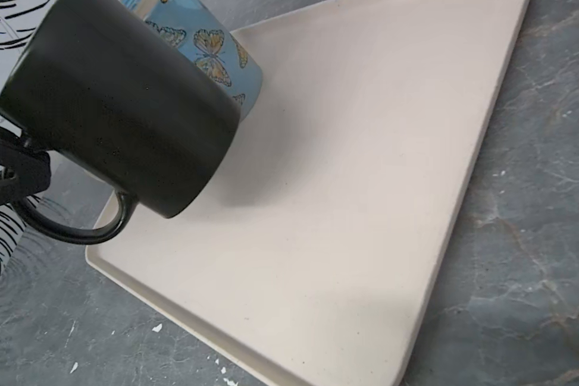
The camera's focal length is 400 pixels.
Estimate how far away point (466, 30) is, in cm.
24.1
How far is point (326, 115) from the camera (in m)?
0.29
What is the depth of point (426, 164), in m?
0.22
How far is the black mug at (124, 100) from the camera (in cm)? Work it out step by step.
Real size ≈ 7.7 cm
Opposite edges: (79, 165), (166, 42)
Apparent size = √((166 - 79)² + (165 - 42)²) = 151 px
Distance from the camera = focal length · real size / apparent size = 400 · 7.7 / 151 = 20.4 cm
